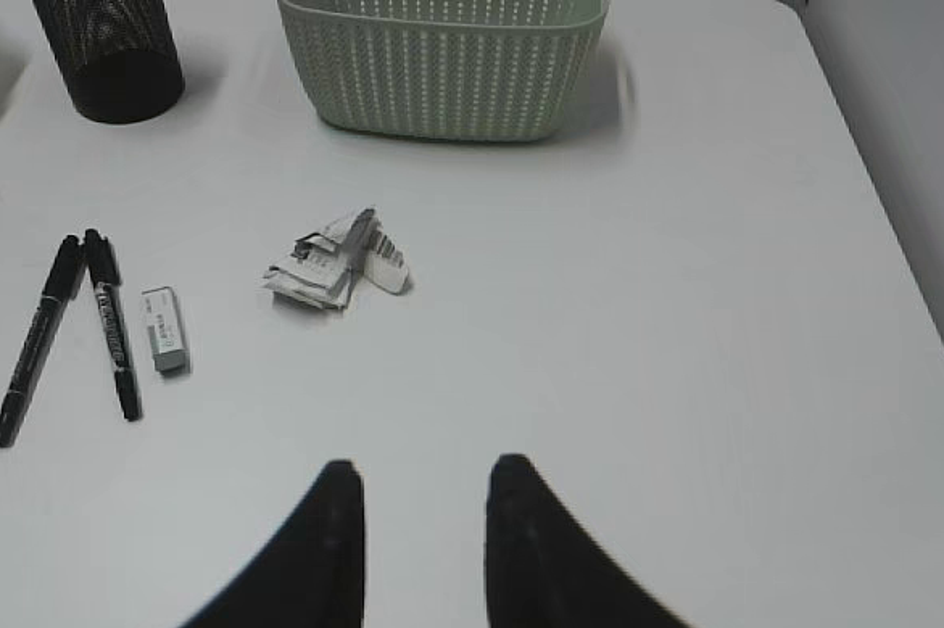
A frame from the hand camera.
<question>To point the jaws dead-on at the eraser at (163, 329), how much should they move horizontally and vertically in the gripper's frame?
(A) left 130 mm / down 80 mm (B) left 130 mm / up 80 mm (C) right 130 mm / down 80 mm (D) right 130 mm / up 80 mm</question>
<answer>A</answer>
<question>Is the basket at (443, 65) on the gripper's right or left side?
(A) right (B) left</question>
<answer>A</answer>
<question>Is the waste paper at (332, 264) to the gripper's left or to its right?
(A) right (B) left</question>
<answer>B</answer>
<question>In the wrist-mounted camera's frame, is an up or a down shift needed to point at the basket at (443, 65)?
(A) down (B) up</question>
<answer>B</answer>
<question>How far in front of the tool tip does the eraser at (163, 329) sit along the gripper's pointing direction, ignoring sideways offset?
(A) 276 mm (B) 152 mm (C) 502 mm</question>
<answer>A</answer>
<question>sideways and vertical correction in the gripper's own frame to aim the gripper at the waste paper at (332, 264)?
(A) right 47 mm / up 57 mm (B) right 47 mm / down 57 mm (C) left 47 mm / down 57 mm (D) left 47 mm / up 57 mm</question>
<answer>C</answer>
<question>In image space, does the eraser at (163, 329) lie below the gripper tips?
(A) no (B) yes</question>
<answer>A</answer>
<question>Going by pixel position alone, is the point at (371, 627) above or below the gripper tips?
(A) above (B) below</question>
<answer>B</answer>
